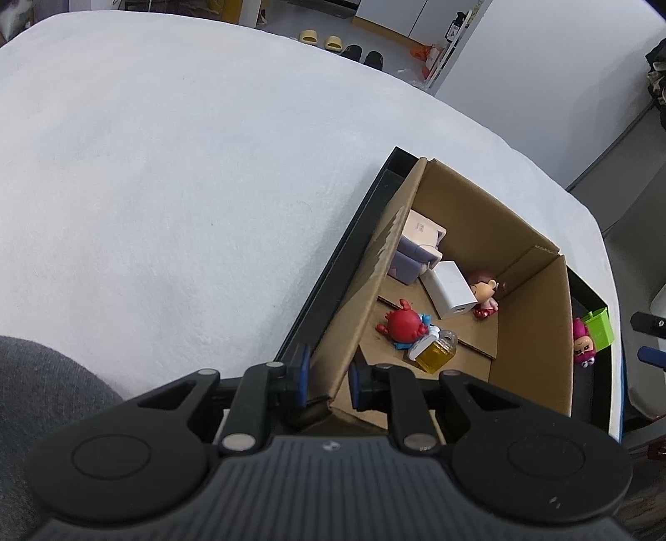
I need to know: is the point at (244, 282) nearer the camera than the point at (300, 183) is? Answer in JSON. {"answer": true}
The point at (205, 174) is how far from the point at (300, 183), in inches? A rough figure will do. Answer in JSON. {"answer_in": 3}
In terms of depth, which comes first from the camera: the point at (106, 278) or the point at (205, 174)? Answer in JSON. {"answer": "point at (106, 278)"}
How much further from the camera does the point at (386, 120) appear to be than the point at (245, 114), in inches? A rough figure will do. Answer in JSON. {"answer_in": 3}
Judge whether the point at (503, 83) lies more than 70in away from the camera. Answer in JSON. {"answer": false}
